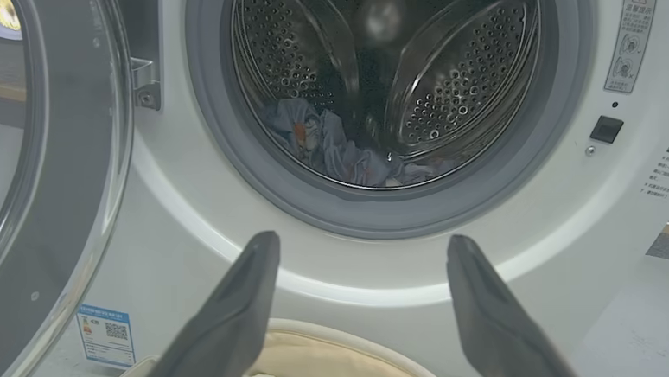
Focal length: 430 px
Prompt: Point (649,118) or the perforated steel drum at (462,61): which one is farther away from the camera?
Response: The perforated steel drum at (462,61), I'd say.

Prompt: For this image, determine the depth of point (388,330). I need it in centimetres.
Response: Roughly 49 cm.

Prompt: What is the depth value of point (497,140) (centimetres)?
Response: The camera is 41 cm from point (497,140).

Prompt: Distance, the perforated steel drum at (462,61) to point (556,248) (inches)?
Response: They're about 15 in apart.

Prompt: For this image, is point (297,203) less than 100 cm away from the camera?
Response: Yes.

